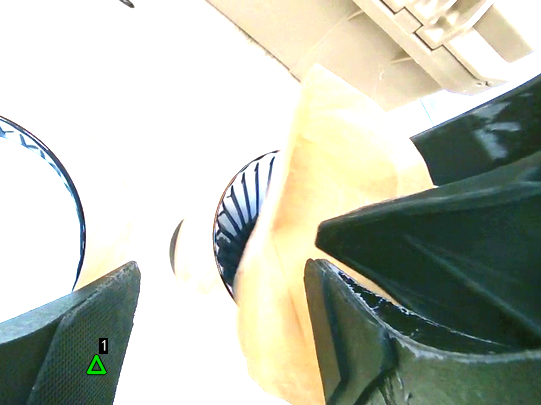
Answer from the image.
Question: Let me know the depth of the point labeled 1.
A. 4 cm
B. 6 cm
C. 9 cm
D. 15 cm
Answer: C

